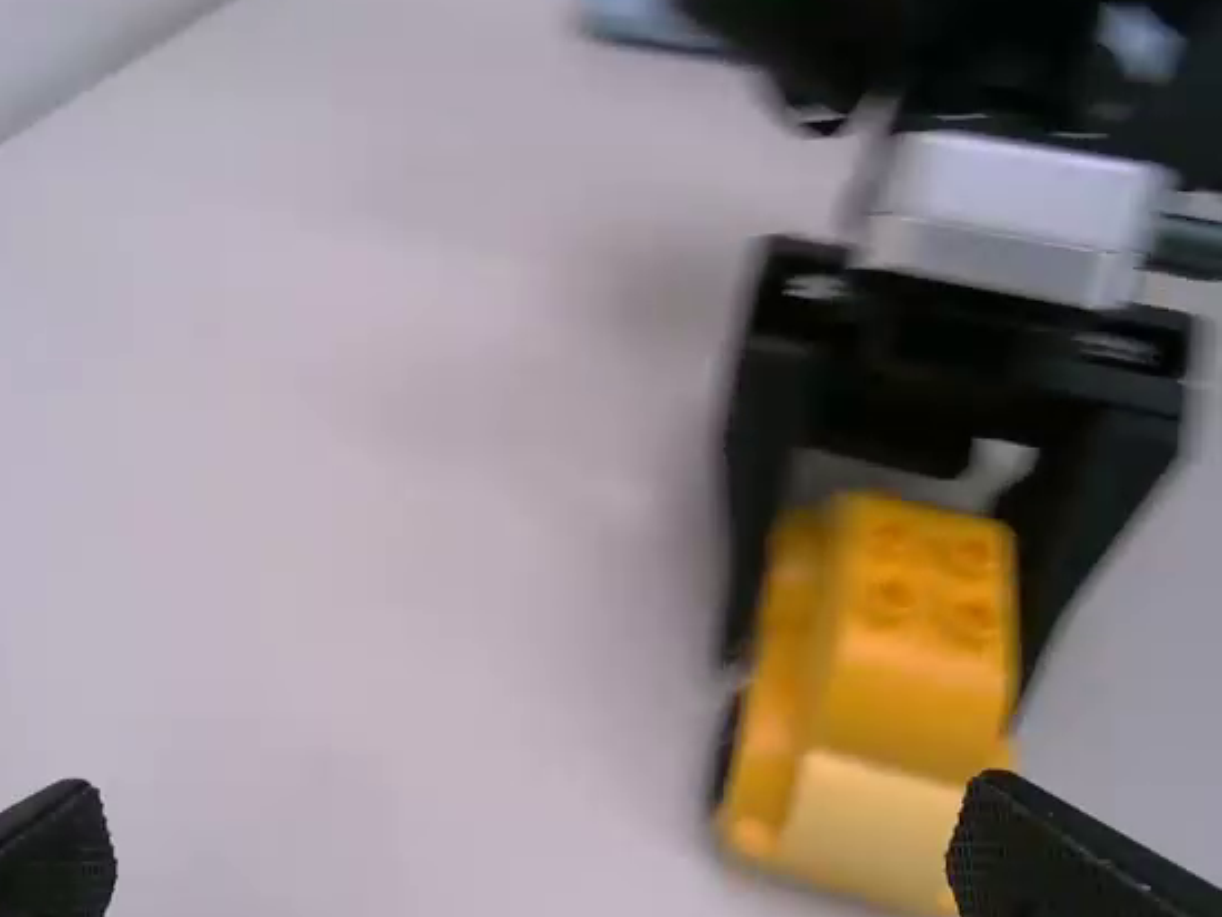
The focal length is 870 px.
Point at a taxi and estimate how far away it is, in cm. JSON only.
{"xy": [911, 657], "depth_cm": 17.1}
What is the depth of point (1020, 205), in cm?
15.1
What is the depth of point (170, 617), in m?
0.238
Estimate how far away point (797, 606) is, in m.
0.208
